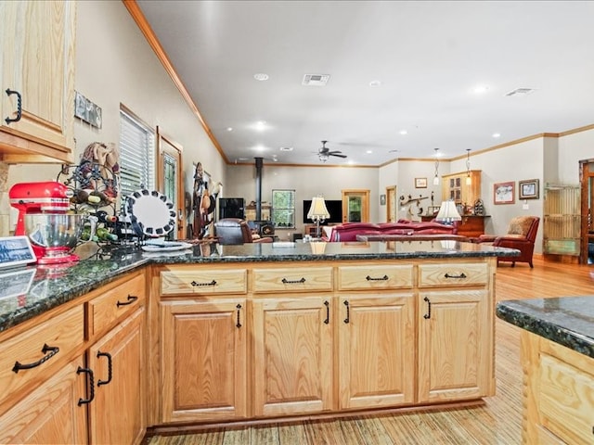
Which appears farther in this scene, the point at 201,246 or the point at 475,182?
the point at 475,182

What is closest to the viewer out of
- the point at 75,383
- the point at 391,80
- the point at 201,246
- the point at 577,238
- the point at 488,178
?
the point at 75,383

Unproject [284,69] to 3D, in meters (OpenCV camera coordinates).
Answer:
(-0.15, -1.83, 4.24)

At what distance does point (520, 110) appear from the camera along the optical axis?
5.96 m

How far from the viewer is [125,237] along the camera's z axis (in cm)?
212

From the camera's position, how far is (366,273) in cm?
188

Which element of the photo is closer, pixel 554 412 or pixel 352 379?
pixel 554 412

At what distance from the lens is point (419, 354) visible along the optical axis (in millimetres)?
1938

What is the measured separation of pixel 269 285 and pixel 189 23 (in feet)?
8.79

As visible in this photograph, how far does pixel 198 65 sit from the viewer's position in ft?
13.5

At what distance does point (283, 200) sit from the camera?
11.8 meters

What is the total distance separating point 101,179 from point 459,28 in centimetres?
333

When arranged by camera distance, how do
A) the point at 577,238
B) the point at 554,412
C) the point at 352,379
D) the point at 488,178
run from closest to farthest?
the point at 554,412 < the point at 352,379 < the point at 577,238 < the point at 488,178

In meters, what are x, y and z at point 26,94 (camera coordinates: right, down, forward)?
(-0.91, -0.43, 1.20)

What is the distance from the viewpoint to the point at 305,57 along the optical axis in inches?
154

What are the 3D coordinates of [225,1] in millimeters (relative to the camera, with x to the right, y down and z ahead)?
(-578, -1802, 2895)

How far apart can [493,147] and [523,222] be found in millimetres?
2820

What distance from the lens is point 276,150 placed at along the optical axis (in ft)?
31.3

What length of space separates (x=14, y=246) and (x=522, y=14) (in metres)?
3.98

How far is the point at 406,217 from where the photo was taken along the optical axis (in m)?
11.0

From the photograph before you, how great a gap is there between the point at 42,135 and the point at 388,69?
12.8 feet

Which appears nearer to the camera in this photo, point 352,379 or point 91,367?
point 91,367

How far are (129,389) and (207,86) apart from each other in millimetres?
4194
